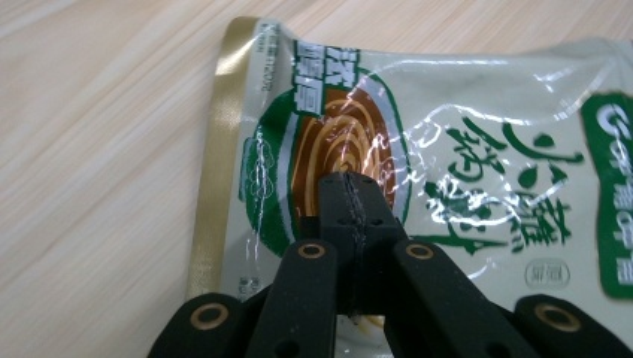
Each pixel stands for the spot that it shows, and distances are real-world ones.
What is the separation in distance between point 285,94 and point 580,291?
0.115m

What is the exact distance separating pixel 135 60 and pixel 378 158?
0.324 feet

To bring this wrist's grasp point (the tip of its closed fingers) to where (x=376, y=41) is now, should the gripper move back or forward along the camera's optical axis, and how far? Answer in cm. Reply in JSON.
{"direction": "forward", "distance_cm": 2.4}

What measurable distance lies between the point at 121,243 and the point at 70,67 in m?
0.070

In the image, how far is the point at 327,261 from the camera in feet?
0.225

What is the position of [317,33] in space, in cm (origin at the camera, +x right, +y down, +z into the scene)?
(0.0, -6.1, 13.5)

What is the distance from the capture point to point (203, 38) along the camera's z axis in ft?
0.422

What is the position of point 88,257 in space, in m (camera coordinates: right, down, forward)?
(-0.071, 0.024, 0.100)

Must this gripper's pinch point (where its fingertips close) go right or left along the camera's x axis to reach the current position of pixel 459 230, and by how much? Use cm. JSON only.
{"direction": "right", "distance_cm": 3.8}

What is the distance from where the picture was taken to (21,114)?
0.112 meters

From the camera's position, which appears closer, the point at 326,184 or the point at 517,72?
the point at 326,184

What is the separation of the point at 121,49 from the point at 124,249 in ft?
0.251

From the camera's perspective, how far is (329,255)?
0.070 meters

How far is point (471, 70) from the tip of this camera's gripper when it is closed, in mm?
69

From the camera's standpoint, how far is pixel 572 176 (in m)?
0.116

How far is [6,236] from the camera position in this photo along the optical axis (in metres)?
0.101

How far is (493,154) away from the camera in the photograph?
0.379 feet

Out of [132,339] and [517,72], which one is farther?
[517,72]

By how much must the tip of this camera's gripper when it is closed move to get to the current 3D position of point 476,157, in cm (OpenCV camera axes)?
(4.7, -1.5, 0.0)

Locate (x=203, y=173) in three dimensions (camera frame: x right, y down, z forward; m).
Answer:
(-0.039, -0.002, 0.113)

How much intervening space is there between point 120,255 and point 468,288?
9.9cm

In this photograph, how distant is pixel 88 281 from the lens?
98 millimetres

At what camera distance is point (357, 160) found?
0.344ft

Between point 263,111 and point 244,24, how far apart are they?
0.046m
